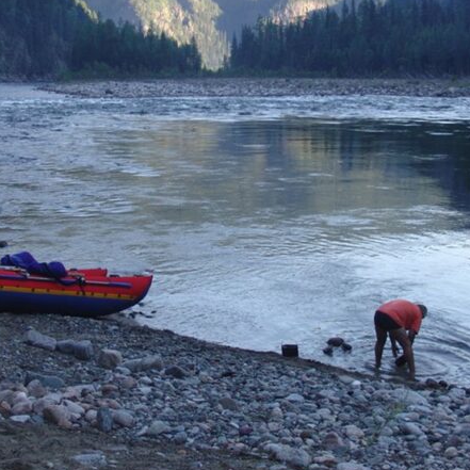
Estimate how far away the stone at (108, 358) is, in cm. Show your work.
Opposite edges: (97, 359), (123, 359)
True span ≈ 33.0 cm
Span in the image = 123 - 97 = 26 px
Focal length ≈ 810 px
Distance = focal length · true span / span in the image = 810 · 33.0 / 26 = 1028.1 cm
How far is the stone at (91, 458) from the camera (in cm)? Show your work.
Opposite edges: (71, 459), (106, 459)
True span ≈ 30.9 cm
Span in the image = 106 - 71 = 35 px
Distance = focal length · true span / span in the image = 810 · 30.9 / 35 = 715.1 cm
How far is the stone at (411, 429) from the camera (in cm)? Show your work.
Opposite edges: (398, 426), (424, 433)
True span ≈ 28.9 cm
Span in the image = √((424 - 398)² + (433 - 426)²) = 27 px
Distance = focal length · true span / span in the image = 810 · 28.9 / 27 = 867.0 cm
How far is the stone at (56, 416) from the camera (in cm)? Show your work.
Opposite edges: (42, 416), (69, 416)
True span ≈ 27.3 cm
Span in the image = 69 - 42 = 27 px
Distance = focal length · true span / span in the image = 810 · 27.3 / 27 = 819.0 cm
